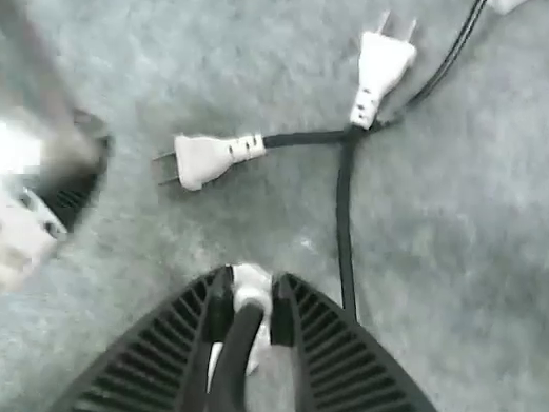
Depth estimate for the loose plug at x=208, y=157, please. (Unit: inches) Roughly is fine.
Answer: About 8 inches from the camera.
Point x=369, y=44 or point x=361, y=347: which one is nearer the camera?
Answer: I'd say point x=361, y=347.
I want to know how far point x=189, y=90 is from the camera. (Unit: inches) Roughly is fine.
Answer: It's roughly 9 inches from the lens.
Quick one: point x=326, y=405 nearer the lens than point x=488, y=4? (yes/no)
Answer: yes
